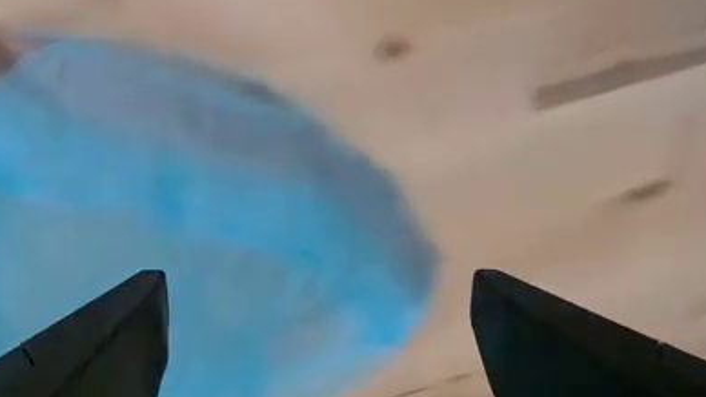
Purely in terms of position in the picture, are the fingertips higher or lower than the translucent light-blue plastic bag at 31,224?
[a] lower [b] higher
[a] lower

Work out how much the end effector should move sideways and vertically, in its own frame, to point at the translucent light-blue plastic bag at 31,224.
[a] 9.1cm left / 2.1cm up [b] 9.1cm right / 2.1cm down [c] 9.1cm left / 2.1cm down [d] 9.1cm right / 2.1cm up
[c] 9.1cm left / 2.1cm down

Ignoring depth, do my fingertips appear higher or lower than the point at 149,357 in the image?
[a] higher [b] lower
[a] higher

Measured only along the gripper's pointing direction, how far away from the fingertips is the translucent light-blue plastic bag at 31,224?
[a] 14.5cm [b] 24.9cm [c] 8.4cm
[c] 8.4cm

